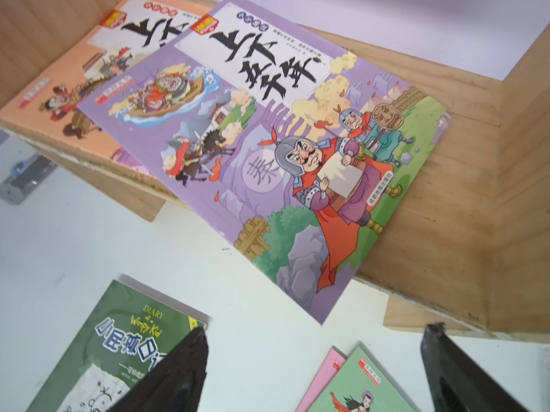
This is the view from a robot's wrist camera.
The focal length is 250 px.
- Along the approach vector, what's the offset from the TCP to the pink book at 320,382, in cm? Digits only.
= 11.5
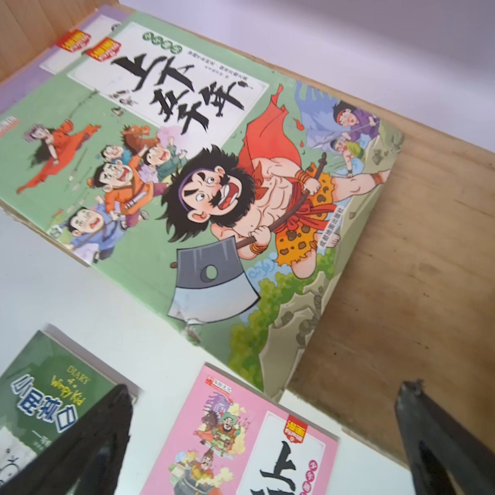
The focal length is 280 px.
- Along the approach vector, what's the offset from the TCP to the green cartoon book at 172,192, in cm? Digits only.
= 9.7
